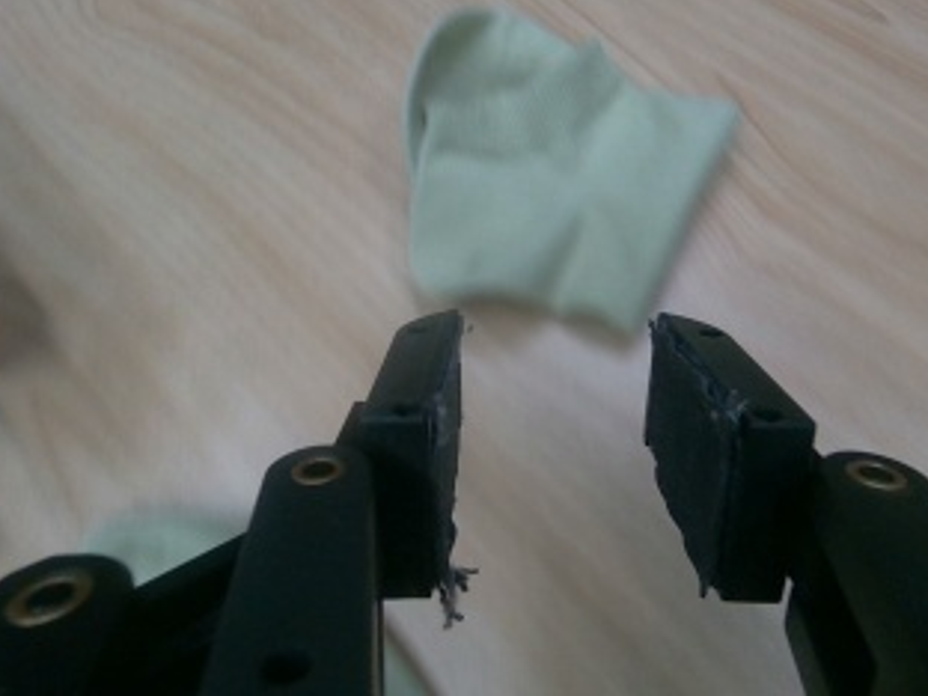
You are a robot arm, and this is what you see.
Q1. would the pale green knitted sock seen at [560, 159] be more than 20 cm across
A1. no

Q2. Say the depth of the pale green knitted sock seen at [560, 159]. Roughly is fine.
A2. 21 cm

